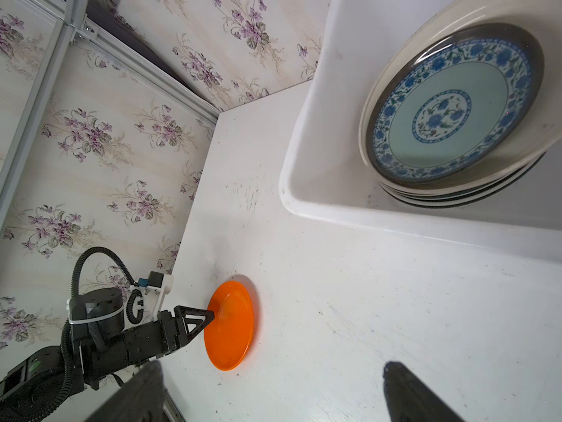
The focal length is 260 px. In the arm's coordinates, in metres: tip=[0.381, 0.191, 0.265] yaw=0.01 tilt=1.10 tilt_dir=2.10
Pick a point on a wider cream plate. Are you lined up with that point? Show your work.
Wider cream plate: at (554, 131)
Where the gripper would land if lowered vertically: (440, 355)
Offset right in the image ≈ 0.126 m
Offset up in the image ≈ 0.145 m
Image right, in the arm's axes = (cos(yaw), sin(yaw)) = (cos(0.01), sin(0.01)) = (1.000, 0.010)
Image up, in the arm's axes = (-sin(yaw), cos(yaw)) = (-0.010, 1.000)
Move = offset right · image right + offset up · image up = 0.126 · (1.000, 0.010) + 0.145 · (-0.010, 1.000) = (0.125, 0.146) m
New position = tip + move = (0.381, 0.191) + (0.125, 0.146) = (0.506, 0.337) m
Length of the move = √(0.125² + 0.146²) = 0.192 m
Lined up (within 0.02 m)? 0.192 ≥ 0.02, so no
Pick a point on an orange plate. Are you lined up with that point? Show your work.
Orange plate: at (231, 325)
Where the gripper would land if lowered vertically: (440, 355)
Offset right in the image ≈ -0.346 m
Offset up in the image ≈ 0.046 m
Image right, in the arm's axes = (cos(yaw), sin(yaw)) = (cos(0.01), sin(0.01)) = (1.000, 0.010)
Image up, in the arm's axes = (-sin(yaw), cos(yaw)) = (-0.010, 1.000)
Move = offset right · image right + offset up · image up = -0.346 · (1.000, 0.010) + 0.046 · (-0.010, 1.000) = (-0.346, 0.043) m
New position = tip + move = (0.381, 0.191) + (-0.346, 0.043) = (0.035, 0.234) m
Length of the move = √((-0.346)² + 0.043²) = 0.349 m
Lined up (within 0.02 m)? 0.349 ≥ 0.02, so no
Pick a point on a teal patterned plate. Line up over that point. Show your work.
Teal patterned plate: at (451, 115)
Where the gripper would land if lowered vertically: (440, 355)
Offset right in the image ≈ 0.074 m
Offset up in the image ≈ 0.205 m
Image right, in the arm's axes = (cos(yaw), sin(yaw)) = (cos(0.01), sin(0.01)) = (1.000, 0.010)
Image up, in the arm's axes = (-sin(yaw), cos(yaw)) = (-0.010, 1.000)
Move = offset right · image right + offset up · image up = 0.074 · (1.000, 0.010) + 0.205 · (-0.010, 1.000) = (0.072, 0.206) m
New position = tip + move = (0.381, 0.191) + (0.072, 0.206) = (0.453, 0.397) m
Length of the move = √(0.072² + 0.206²) = 0.218 m
Lined up already (within 0.02 m)? 0.218 ≥ 0.02, so no
